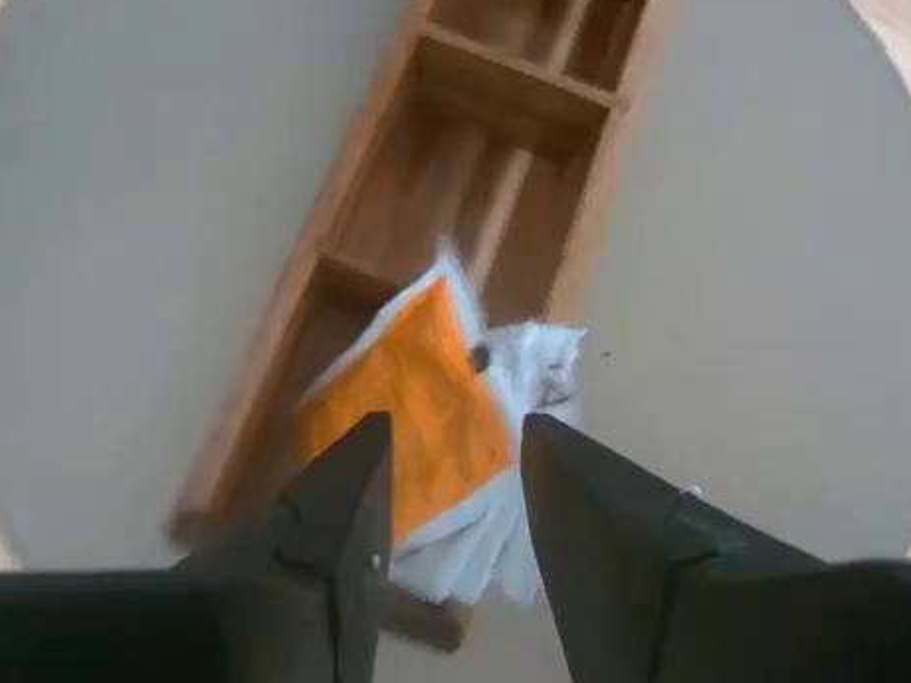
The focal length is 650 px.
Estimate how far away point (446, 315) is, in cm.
15.9
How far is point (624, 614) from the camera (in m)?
0.07
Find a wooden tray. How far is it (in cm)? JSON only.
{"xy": [482, 149], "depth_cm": 23.2}
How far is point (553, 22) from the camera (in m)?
0.25
